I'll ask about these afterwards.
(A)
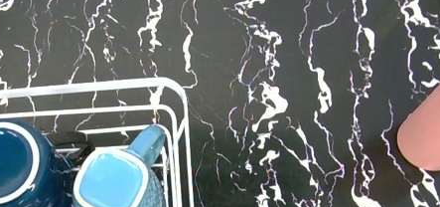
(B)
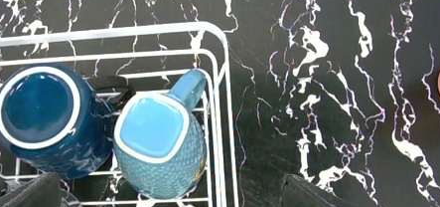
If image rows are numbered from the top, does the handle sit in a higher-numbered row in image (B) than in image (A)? No
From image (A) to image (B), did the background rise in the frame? Yes
